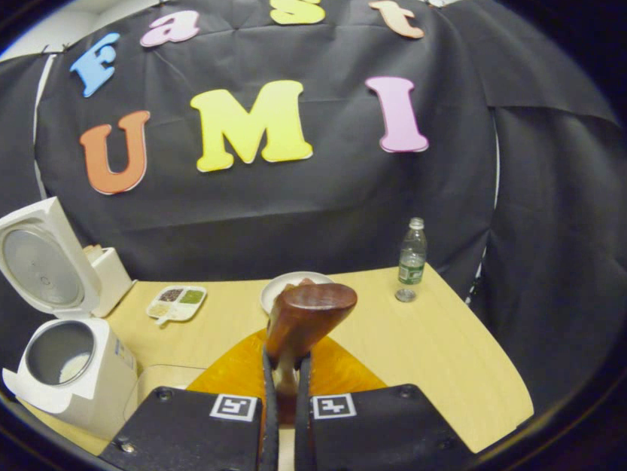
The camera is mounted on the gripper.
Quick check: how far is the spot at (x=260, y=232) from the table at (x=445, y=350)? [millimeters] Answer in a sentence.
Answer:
The segment joining the spot at (x=260, y=232) and the table at (x=445, y=350) has a length of 648 millimeters.
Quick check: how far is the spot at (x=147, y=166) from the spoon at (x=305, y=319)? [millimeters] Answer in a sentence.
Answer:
The segment joining the spot at (x=147, y=166) and the spoon at (x=305, y=319) has a length of 831 millimeters.
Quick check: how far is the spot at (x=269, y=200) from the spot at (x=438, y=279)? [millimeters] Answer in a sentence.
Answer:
The segment joining the spot at (x=269, y=200) and the spot at (x=438, y=279) has a length of 582 millimeters.
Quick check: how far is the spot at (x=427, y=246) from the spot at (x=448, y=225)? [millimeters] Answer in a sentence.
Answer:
The segment joining the spot at (x=427, y=246) and the spot at (x=448, y=225) has a length of 126 millimeters.
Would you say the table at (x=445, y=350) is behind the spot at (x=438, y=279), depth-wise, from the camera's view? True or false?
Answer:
false
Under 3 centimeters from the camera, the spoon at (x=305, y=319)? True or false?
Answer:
false
